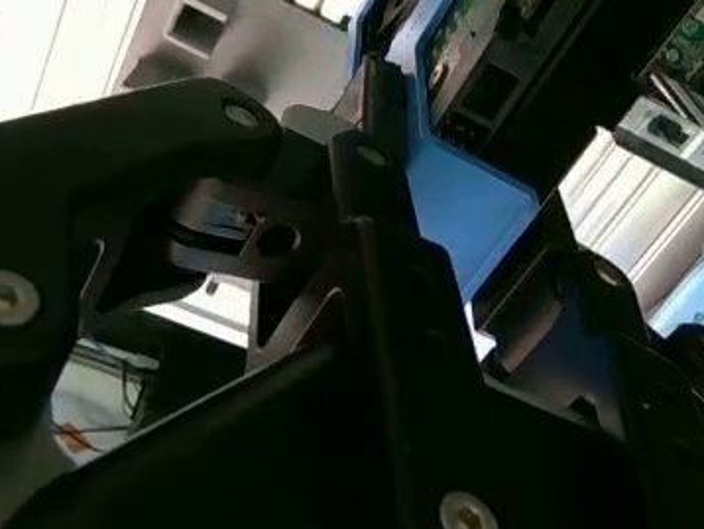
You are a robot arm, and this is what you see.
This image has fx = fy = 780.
Looking through the camera, the spot at pixel <61, 472> is about 71mm away.
The spot at pixel <105, 132> sits 93mm from the camera.
Between the spot at pixel <476, 248> and the spot at pixel <645, 439>, the lens is nearest to the spot at pixel <645, 439>.
